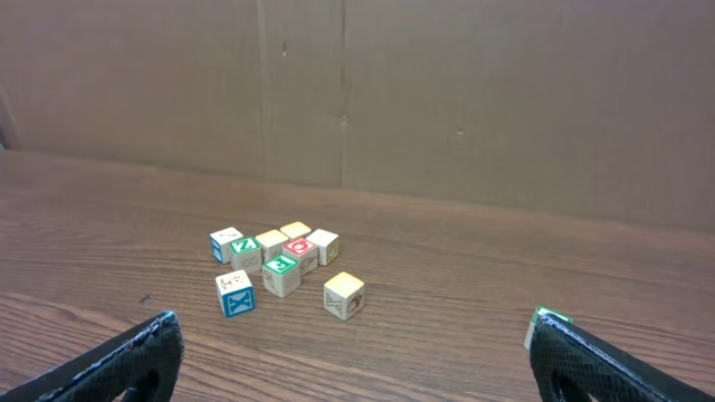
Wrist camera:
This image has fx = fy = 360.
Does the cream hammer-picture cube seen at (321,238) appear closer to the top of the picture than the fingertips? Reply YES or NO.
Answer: YES
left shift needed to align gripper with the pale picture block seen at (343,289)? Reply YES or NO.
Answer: YES
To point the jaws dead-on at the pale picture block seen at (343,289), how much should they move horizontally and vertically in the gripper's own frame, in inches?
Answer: 0.5 in left and 6.1 in down
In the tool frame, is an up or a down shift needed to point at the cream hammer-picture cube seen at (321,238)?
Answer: down
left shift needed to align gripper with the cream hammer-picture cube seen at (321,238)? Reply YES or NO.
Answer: YES
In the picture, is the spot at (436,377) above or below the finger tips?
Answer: below
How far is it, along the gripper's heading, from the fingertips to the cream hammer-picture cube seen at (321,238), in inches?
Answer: 12.1 in
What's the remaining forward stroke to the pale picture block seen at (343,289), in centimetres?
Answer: 21.2 cm
